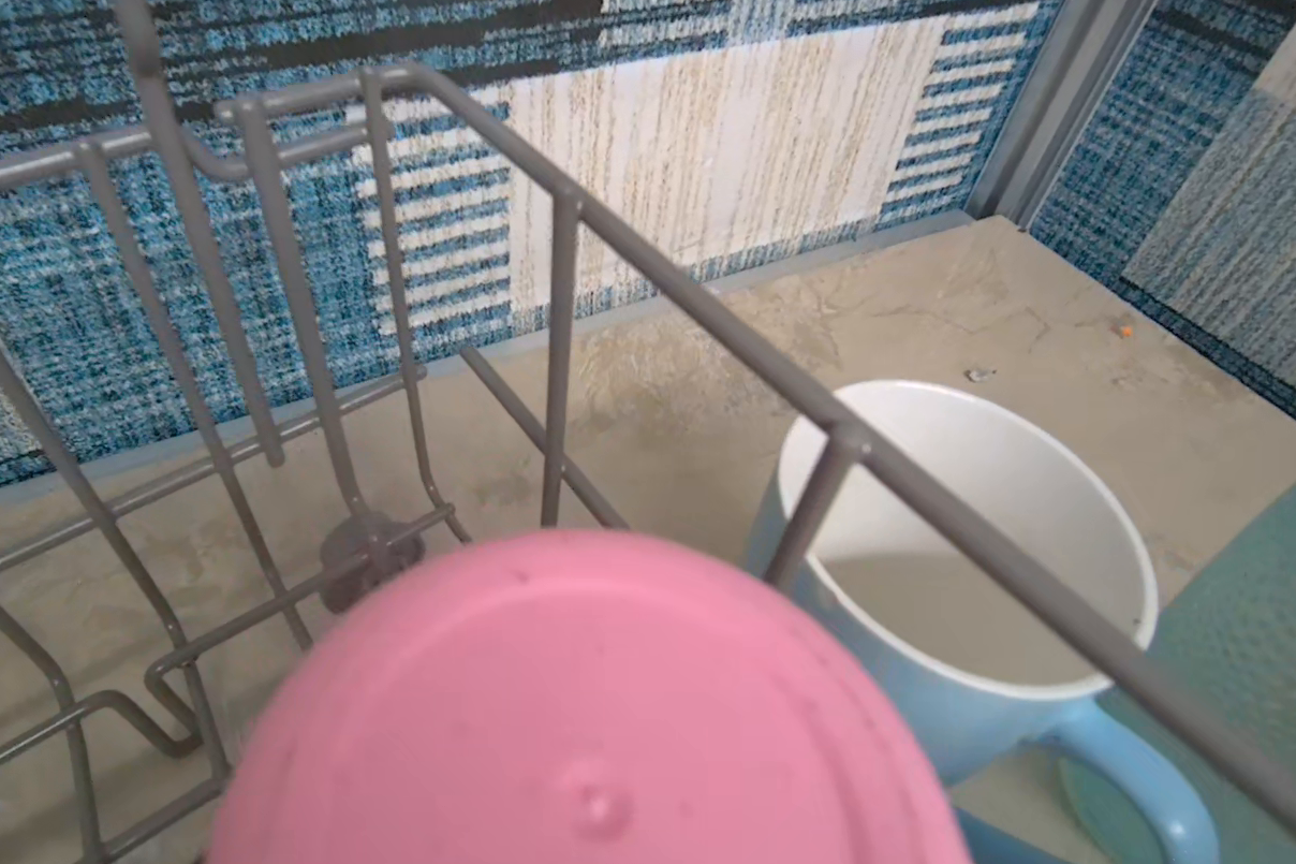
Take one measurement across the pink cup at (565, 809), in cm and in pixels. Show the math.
Physical size ~ 6.3 cm
Opposite edges: (220, 809), (948, 809)
Apparent size = 948 - 220 = 728 px
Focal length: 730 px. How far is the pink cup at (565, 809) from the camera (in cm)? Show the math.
Distance from the camera = focal length * physical size / apparent size = 730 * 6.3 / 728 = 6.3 cm
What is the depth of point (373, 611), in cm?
7.2
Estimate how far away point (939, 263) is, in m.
0.420
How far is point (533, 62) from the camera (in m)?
0.303
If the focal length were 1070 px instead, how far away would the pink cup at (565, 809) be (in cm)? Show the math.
Distance from the camera = focal length * physical size / apparent size = 1070 * 6.3 / 728 = 9.3 cm
